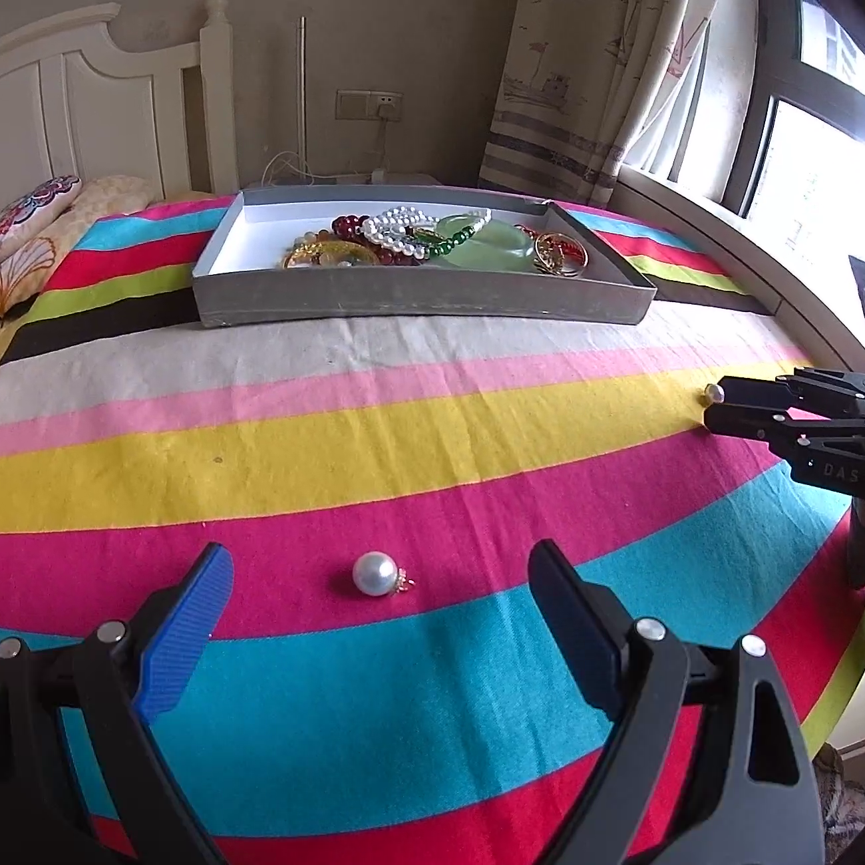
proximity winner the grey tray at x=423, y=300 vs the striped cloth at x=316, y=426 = the striped cloth
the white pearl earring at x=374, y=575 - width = 1.4 cm
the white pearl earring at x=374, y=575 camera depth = 11.7 cm
